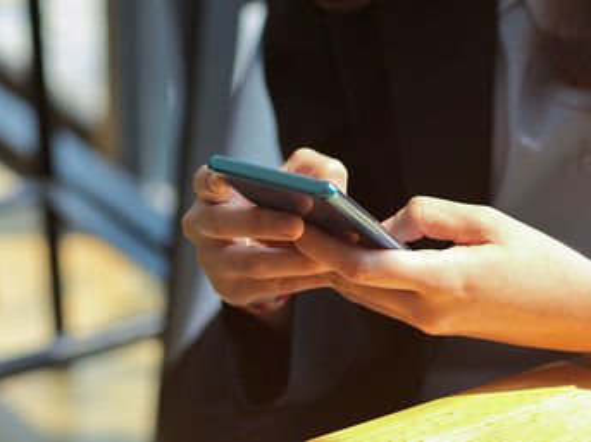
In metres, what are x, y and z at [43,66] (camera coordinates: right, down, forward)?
(-0.50, -0.31, 2.24)

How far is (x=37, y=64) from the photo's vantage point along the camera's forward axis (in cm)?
223

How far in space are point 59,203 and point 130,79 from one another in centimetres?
66

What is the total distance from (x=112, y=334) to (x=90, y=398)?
174 mm

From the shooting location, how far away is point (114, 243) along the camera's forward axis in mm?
3006

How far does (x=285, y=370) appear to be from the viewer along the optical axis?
3.96ft

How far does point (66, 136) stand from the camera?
348 centimetres

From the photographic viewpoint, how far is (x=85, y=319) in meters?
2.70

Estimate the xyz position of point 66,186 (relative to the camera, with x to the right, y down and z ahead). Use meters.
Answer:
(-0.64, -0.10, 3.19)

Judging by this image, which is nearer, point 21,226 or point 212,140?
point 212,140

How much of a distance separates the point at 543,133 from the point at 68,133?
2457 mm

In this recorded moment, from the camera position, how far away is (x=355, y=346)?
1278mm

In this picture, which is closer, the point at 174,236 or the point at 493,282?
the point at 493,282

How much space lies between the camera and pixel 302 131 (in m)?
1.28

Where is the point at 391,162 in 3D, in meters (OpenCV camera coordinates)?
(0.11, -0.07, 1.28)

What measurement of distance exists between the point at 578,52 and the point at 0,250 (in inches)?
84.8

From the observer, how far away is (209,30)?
147 centimetres

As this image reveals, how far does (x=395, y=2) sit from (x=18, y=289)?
6.11 ft

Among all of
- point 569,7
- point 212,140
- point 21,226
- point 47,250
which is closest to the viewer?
point 569,7

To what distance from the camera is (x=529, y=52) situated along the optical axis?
124 centimetres

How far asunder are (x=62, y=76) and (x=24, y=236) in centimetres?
55

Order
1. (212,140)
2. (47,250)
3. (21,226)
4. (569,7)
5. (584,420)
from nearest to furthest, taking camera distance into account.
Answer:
(584,420) < (569,7) < (212,140) < (47,250) < (21,226)

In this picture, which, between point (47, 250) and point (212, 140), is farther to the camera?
point (47, 250)
